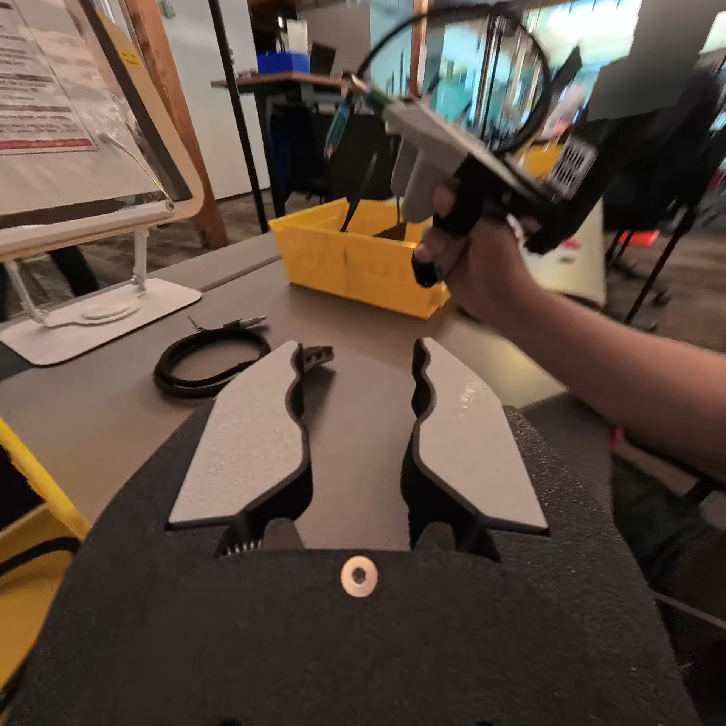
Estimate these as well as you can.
How long would a straight line from the point at (677, 294) to the point at (350, 473) be in metres? Roughly is fine. Format: JSON
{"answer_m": 2.7}
In terms of depth, which comes first from the camera: the point at (155, 107) or the point at (661, 294)? Format: JSON
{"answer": "point at (155, 107)"}
What depth would a depth sensor at the camera report for the point at (677, 294) in metres? Roughly is fine. Format: JSON
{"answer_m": 2.0}
Let me check the distance from the point at (155, 107) to the point at (202, 100). [metres] Roughly is fine. Format: JSON
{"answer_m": 5.4}
The point at (661, 294) from the point at (554, 136), distance in metres? Roughly is fine. Format: JSON
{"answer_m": 1.2}
The point at (554, 136) or the point at (350, 473), which one's closer? Format: JSON
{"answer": "point at (350, 473)"}
How much distance separates the camera from the point at (202, 100) in metres? Roughly is fine. Format: JSON
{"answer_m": 4.2}
